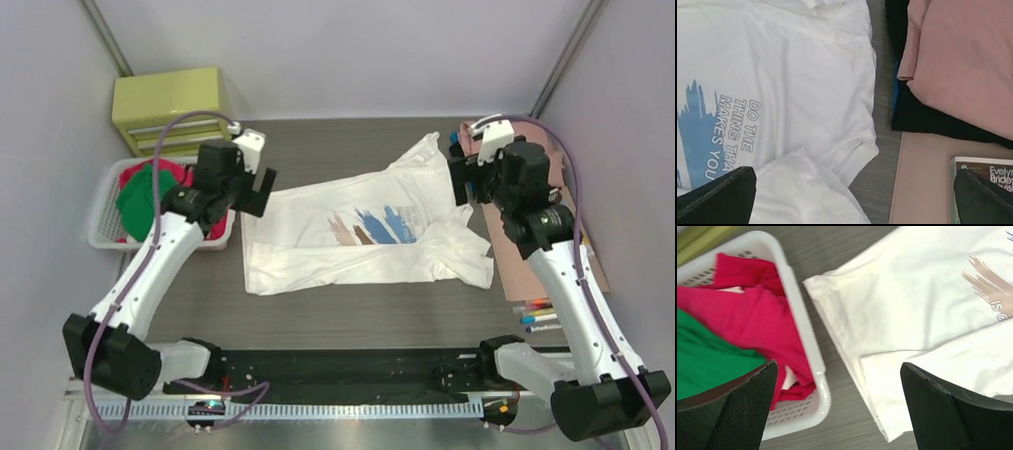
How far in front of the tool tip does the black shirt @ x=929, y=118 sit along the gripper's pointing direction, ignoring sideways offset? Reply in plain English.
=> Looking down the gripper's axis, the fingertips are behind the black shirt @ x=929, y=118 by 20.7 centimeters.
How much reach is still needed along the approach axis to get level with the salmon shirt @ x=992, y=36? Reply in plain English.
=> Depth-wise, along the approach, the salmon shirt @ x=992, y=36 lies in front of the fingers by 30.8 centimeters.
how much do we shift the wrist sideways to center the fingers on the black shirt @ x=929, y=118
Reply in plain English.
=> The sideways correction needed to align the end effector with the black shirt @ x=929, y=118 is 8.8 centimeters right.
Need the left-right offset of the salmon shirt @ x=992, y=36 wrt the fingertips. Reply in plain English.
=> The sideways correction needed to align the end effector with the salmon shirt @ x=992, y=36 is 17.5 centimeters right.
